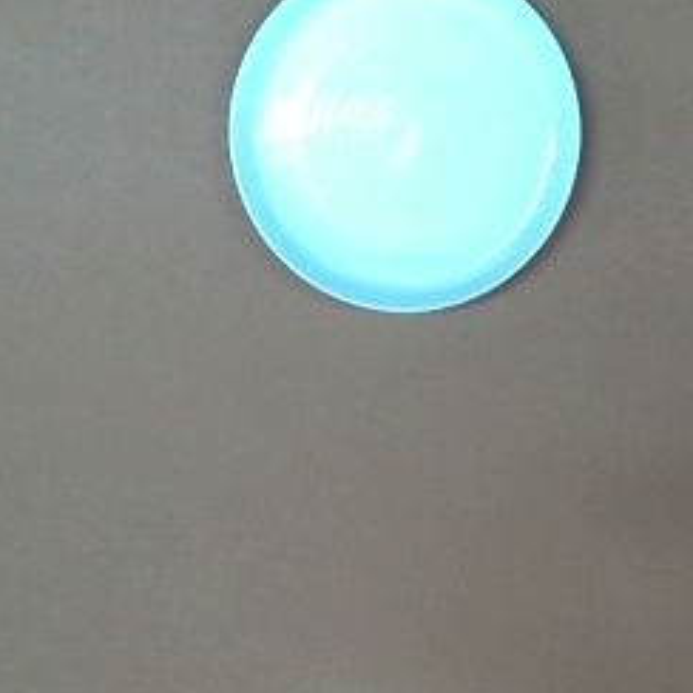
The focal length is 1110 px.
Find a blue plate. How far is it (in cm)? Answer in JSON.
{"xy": [401, 112], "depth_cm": 58.6}
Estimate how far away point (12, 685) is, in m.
0.664
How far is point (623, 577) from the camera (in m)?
0.634
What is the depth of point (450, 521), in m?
0.633
